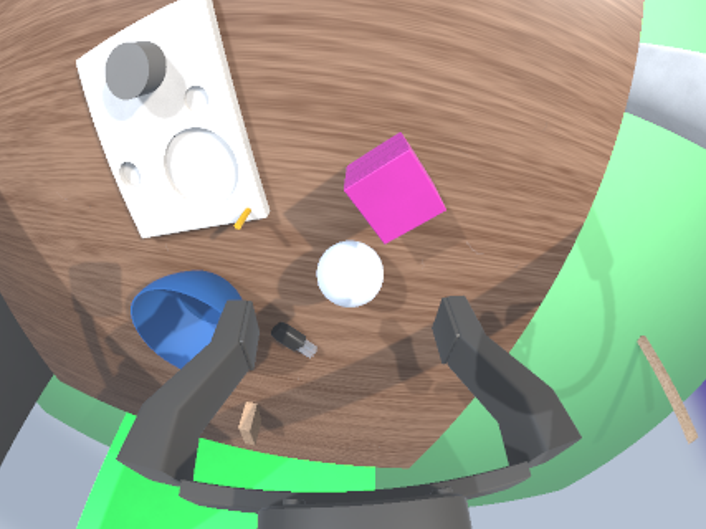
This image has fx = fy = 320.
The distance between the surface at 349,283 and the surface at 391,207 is 0.052 m.
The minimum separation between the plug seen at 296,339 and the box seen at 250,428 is 0.142 m.
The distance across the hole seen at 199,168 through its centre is 0.054 m.
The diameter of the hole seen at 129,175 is 0.021 m.
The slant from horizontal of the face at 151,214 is 0 deg.
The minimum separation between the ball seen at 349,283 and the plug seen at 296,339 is 0.068 m.
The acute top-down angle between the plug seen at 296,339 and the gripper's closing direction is 43 deg.
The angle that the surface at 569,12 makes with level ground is 0 deg.
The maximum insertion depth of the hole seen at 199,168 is 0.004 m.
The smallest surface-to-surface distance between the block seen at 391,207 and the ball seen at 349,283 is 0.017 m.
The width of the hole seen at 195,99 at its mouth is 0.017 m.
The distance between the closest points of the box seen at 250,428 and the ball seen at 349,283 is 0.233 m.
